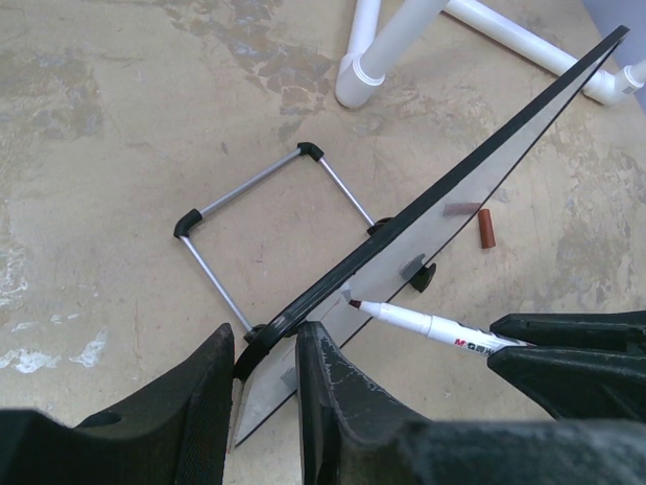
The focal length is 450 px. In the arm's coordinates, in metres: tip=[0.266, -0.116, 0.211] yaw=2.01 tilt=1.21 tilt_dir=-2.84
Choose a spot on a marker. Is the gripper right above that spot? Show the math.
Marker: at (441, 329)
Spot straight below the gripper: (272, 328)
Error right in the image ≈ 0.071 m
Error up in the image ≈ 0.004 m
Image right, in the arm's axes = (cos(yaw), sin(yaw)) = (cos(2.01), sin(2.01)) = (-0.425, 0.905)
Image up, in the arm's axes = (-sin(yaw), cos(yaw)) = (-0.905, -0.425)
Move = error right · image right + error up · image up = 0.071 · (-0.425, 0.905) + 0.004 · (-0.905, -0.425) = (-0.034, 0.063) m
Target = tip + move = (0.266, -0.116) + (-0.034, 0.063) = (0.232, -0.053) m
Distance to move = √((-0.034)² + 0.063²) = 0.072 m
Lined up (within 0.02 m)? 0.072 ≥ 0.02, so no
